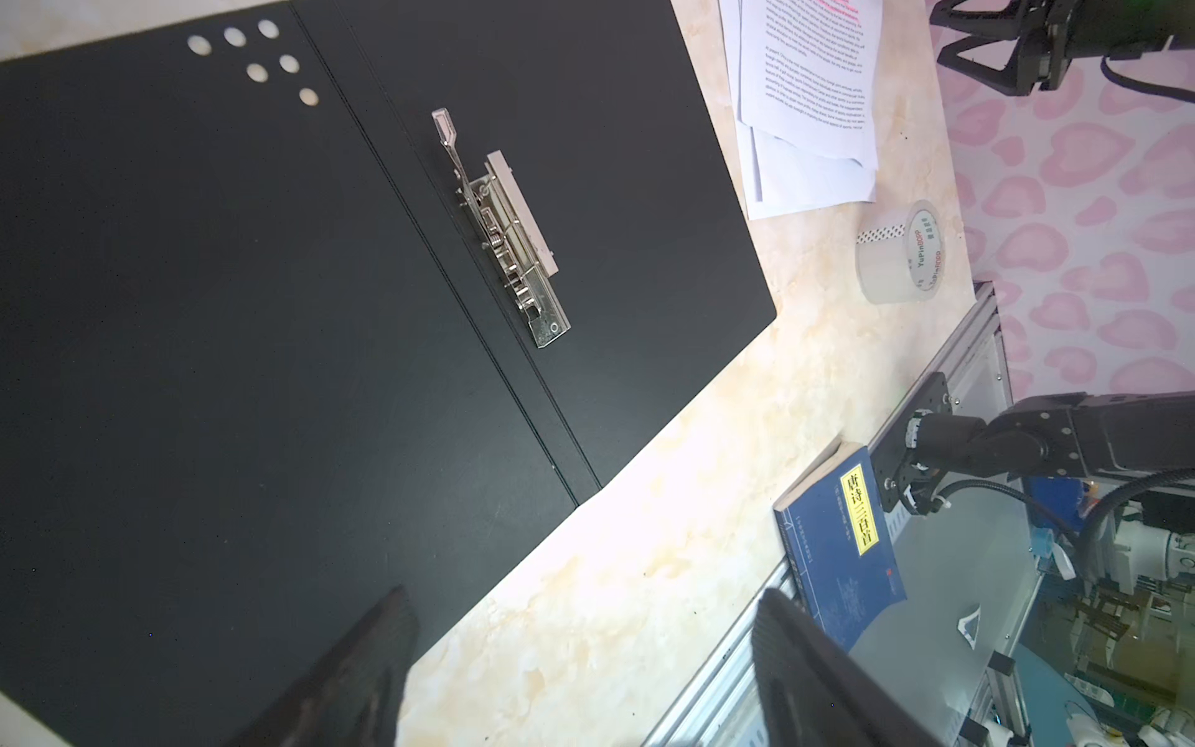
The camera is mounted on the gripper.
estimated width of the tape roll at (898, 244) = 4.0 inches
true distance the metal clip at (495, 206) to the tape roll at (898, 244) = 16.4 inches
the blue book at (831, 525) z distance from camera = 16.7 inches
